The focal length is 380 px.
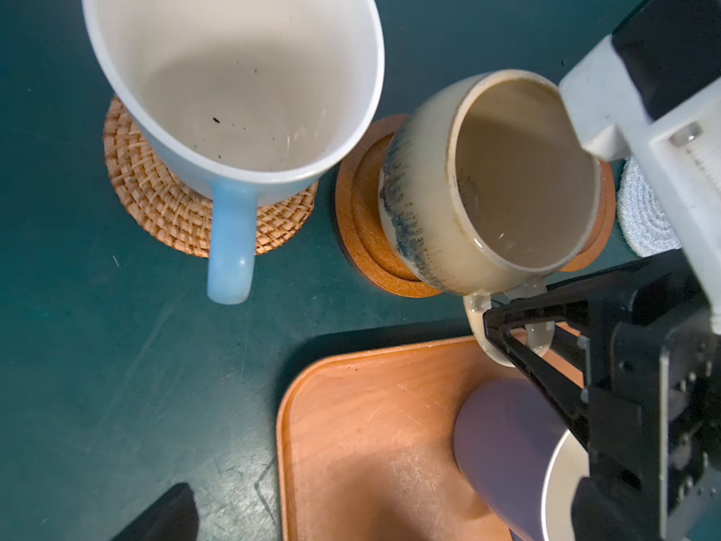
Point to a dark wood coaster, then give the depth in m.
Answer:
[363,233], 0.226 m

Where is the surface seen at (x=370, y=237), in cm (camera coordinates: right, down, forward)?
(0.7, -1.9, 22.7)

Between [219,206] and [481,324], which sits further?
[481,324]

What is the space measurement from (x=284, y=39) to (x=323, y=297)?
129 mm

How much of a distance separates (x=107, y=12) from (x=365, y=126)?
71 mm

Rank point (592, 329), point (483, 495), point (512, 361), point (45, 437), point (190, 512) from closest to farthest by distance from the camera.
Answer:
point (190, 512), point (592, 329), point (512, 361), point (45, 437), point (483, 495)

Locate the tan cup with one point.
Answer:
[493, 186]

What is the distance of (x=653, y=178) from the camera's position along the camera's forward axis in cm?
9.8

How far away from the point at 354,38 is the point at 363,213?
10.9 centimetres

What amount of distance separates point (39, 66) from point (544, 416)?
0.295 meters

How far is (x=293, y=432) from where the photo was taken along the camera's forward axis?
0.225m

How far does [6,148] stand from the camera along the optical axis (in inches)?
7.16

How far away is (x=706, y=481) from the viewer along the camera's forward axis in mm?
107

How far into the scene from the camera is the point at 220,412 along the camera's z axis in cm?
21.5

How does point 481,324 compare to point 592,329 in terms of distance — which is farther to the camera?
point 481,324

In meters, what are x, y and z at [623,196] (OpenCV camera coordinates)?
(0.222, -0.058, 0.302)

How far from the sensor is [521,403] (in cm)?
21.9

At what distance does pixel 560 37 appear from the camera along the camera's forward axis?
280 mm

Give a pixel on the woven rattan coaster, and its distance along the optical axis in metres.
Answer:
(152,199), 0.196 metres

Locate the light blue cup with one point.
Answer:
(229,51)

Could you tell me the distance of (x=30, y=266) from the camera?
0.187m
